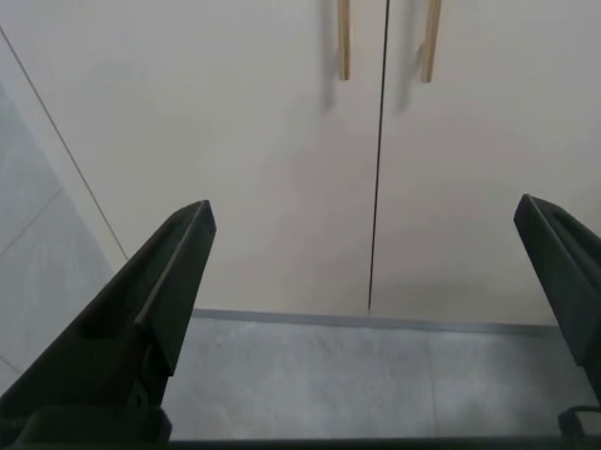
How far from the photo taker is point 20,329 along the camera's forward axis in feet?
1.690

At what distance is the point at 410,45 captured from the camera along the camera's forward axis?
0.387 m

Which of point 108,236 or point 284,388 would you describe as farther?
point 284,388

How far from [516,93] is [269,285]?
44.5 centimetres

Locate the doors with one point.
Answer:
(374, 125)

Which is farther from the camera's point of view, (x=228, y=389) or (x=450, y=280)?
(x=228, y=389)

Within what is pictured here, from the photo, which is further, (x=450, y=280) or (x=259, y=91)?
(x=450, y=280)

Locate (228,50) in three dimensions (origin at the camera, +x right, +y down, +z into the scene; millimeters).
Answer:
(-71, -174, 413)

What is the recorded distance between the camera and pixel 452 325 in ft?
2.533

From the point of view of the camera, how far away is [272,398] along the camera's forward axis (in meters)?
0.707

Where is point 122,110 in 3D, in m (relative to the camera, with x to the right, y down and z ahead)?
(-0.200, -0.129, 0.474)

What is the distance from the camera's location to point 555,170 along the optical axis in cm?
45.8

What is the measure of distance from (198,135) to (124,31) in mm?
124

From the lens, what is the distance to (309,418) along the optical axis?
0.677 metres

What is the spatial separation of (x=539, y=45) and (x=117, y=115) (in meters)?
0.452

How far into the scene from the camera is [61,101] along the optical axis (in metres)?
0.476

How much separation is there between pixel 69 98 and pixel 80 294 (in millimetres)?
288

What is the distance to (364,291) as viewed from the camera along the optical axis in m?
0.652
